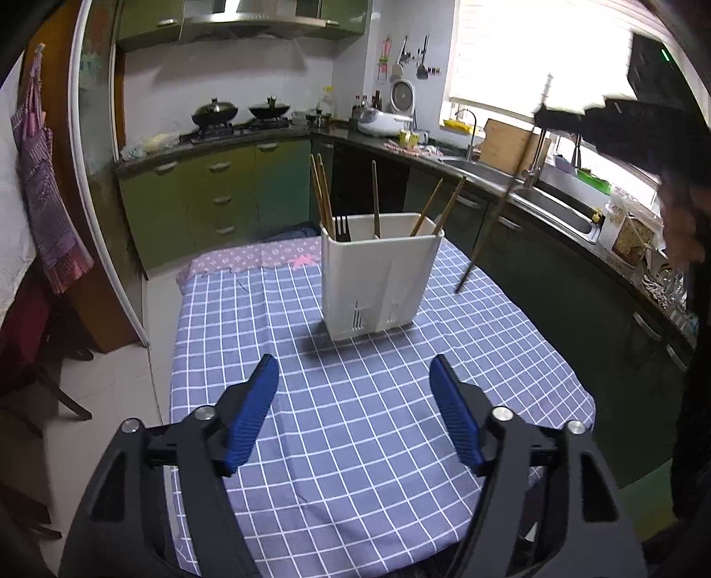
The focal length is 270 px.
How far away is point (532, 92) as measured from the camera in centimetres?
92.0

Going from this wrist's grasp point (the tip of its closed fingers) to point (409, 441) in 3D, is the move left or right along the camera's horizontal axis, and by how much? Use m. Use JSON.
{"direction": "right", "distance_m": 0.065}

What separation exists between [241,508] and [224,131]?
6.301ft

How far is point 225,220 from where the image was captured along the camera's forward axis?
1634 mm

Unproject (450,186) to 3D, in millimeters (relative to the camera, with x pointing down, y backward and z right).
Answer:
(-409, -959, 380)

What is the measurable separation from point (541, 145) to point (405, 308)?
1159mm

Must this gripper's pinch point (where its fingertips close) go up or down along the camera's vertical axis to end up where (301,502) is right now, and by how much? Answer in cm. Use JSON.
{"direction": "down", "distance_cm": 17.5}

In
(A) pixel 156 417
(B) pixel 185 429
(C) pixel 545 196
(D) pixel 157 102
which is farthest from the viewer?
(D) pixel 157 102

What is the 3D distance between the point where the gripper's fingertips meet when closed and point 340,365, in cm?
22.9

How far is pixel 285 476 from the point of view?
23.0 centimetres

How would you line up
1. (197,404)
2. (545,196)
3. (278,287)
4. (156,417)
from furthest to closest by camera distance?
(545,196)
(156,417)
(278,287)
(197,404)

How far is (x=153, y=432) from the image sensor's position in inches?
2.57

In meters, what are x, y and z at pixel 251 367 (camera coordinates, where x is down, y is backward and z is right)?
(0.099, -0.334, -0.133)

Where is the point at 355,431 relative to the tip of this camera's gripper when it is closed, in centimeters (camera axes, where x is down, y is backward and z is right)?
(12.4, -15.0, 0.3)

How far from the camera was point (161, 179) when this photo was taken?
119.8 cm

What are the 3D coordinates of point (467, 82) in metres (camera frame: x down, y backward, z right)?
(-1.270, -1.189, 0.694)

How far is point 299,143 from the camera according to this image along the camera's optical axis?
5.255 ft

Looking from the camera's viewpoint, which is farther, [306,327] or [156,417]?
[156,417]

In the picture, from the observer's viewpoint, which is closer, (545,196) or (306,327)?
(306,327)

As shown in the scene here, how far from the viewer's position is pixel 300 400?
305 mm

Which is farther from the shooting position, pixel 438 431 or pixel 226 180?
pixel 226 180

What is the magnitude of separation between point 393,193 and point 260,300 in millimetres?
1007

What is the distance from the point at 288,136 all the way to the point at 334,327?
161.9 cm

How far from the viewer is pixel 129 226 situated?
1256 mm

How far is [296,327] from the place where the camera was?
15.55 inches

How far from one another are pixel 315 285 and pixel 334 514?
0.358 metres

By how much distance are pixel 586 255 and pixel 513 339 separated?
0.509 m
